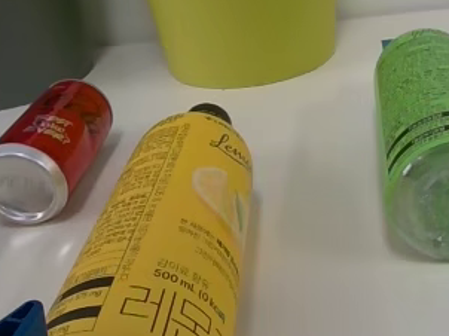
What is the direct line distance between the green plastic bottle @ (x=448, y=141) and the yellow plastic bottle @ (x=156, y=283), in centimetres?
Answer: Best guess: 13.0cm.
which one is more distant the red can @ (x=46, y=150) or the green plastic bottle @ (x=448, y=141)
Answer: The red can is the more distant one.
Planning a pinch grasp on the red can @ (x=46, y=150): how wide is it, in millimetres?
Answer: 51mm or so.
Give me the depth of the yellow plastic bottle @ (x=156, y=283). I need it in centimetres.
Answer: Close to 18.4cm.
